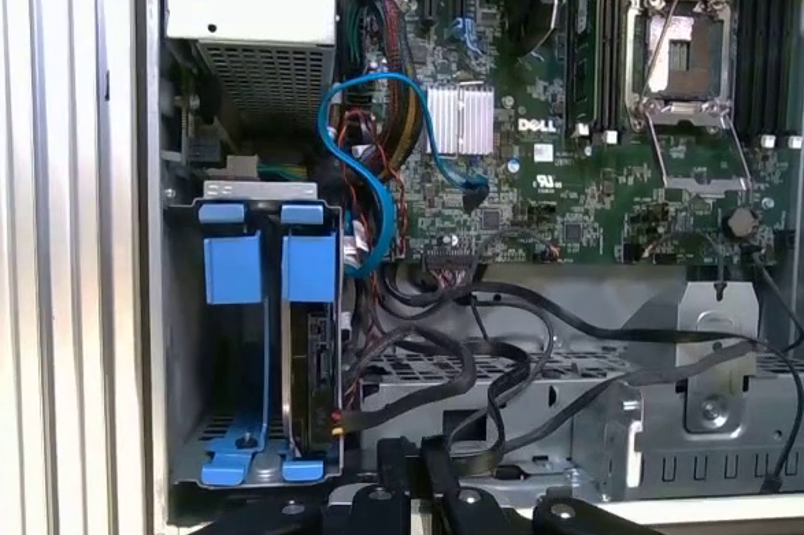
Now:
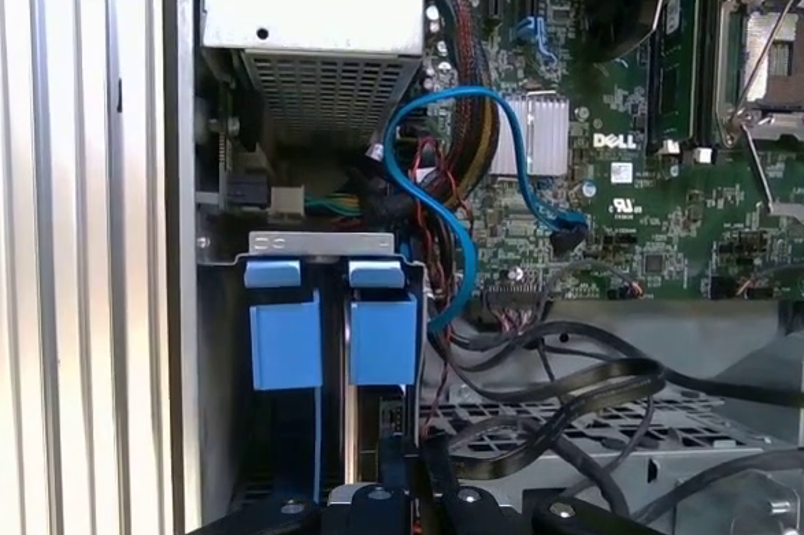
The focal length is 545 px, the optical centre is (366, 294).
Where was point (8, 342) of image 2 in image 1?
[9, 299]
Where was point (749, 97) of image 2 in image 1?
[653, 89]
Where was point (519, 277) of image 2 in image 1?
[455, 242]
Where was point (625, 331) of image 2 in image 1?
[550, 292]
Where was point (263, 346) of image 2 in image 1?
[215, 270]
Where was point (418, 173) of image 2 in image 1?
[358, 148]
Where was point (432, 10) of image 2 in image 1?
[367, 12]
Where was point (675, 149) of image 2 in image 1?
[585, 132]
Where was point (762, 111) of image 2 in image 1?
[664, 100]
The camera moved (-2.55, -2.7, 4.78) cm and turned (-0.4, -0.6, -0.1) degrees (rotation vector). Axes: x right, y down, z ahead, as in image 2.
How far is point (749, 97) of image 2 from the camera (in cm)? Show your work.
Match in image 1: (653, 89)
Lens distortion: small
With the camera's turn undone = (653, 89) rotated by (0.4, 0.6, 0.1) degrees = (661, 84)
Shift in x = 661 - 749 = -88 px
Pixels from centre = 661 - 366 = 295 px
Depth = (focal length * move right - pixels from centre * move ahead) / shift = (545 * (-2.55) - 295 * 4.78) / (-88) = (-1389.75 - 1410.1) / (-88) = -2799.85 / (-88) = 31.8 cm
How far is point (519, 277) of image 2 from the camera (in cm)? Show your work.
Match in image 1: (455, 242)
Lens distortion: small
With the camera's turn undone = (455, 242) rotated by (0.4, 0.6, 0.1) degrees = (461, 238)
Shift in x = 461 - 519 = -58 px
Pixels from centre = 461 - 366 = 95 px
Depth = (focal length * move right - pixels from centre * move ahead) / shift = (545 * (-2.55) - 95 * 4.78) / (-58) = (-1389.75 - 454.1) / (-58) = -1843.85 / (-58) = 31.8 cm
